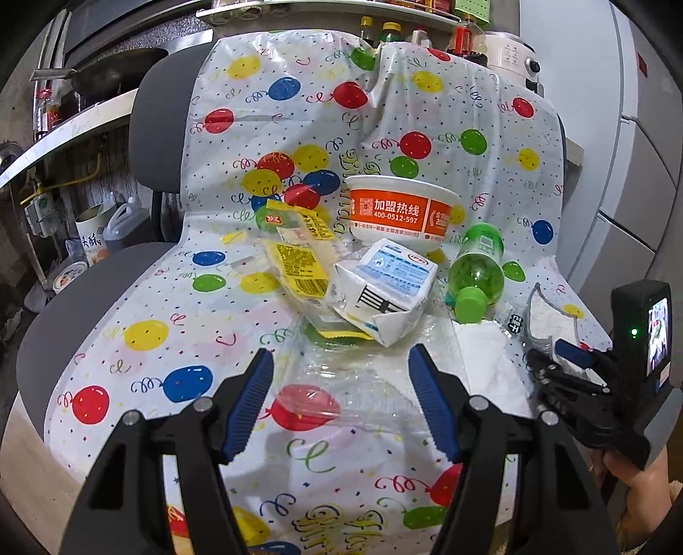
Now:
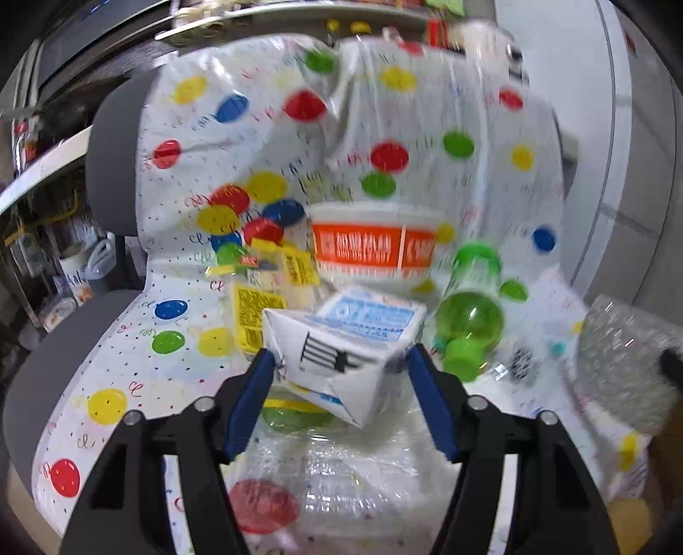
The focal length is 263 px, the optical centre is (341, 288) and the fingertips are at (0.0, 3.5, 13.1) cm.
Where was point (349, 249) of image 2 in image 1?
[385, 211]
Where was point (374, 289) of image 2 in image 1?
[402, 246]
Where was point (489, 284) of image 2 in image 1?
[494, 255]
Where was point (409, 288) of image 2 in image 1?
[426, 252]
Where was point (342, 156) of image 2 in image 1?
[377, 140]
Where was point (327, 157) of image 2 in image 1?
[363, 139]
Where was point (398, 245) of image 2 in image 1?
[423, 213]
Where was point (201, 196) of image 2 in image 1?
[250, 159]
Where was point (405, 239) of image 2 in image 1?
[429, 209]
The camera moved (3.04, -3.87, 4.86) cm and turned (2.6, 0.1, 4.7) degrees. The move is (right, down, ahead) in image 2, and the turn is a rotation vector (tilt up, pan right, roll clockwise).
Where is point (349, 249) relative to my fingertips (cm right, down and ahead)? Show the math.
Match in image 1: (385, 211)
Lens distortion: too large to triangulate
Depth by eye ≈ 21.9 cm
Right of the camera = (x - centre x) × depth / focal length = (349 - 341) × 21.9 / 263 = 0.7 cm
Down from the camera = (y - centre y) × depth / focal length = (249 - 288) × 21.9 / 263 = -3.2 cm
Offset = (right, down, depth) - fingertips = (0.7, -3.2, 21.9) - (0.0, 3.5, 13.1) = (0.7, -6.7, 8.8) cm
If I closed now, would that point be between the fingertips? no
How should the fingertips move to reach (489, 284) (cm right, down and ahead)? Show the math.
Match in image 1: (494, 255)
Lens distortion: too large to triangulate
Depth by eye ≈ 22.0 cm
Right of the camera ≈ 14.0 cm
Down from the camera ≈ -0.4 cm
Offset = (right, down, depth) - fingertips = (14.0, -0.4, 22.0) - (0.0, 3.5, 13.1) = (14.0, -3.9, 8.9) cm
If I closed now, would that point be between the fingertips? no
